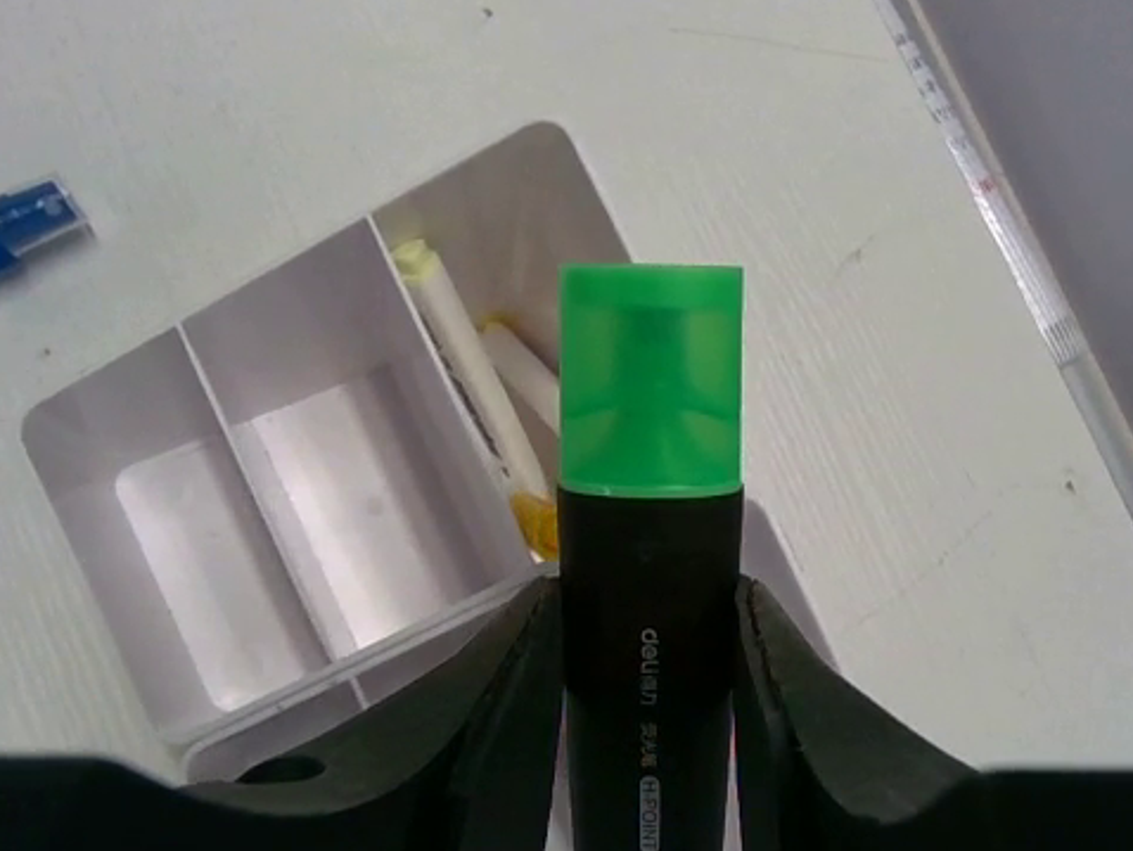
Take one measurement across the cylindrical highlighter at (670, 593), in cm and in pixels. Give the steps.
Actual size ≈ 2.5 cm
Edge pixels: (562, 593), (733, 593)
Size in the image = 733 - 562 = 171 px
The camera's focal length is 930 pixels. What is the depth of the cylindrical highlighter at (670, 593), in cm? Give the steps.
Depth = focal length × actual size / size in the image = 930 × 2.5 / 171 = 13.6 cm
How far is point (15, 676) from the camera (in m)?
0.28
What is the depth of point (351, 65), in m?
0.34
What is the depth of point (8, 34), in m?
0.31
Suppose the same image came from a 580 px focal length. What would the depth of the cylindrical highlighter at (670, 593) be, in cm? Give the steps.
Depth = focal length × actual size / size in the image = 580 × 2.5 / 171 = 8.5 cm
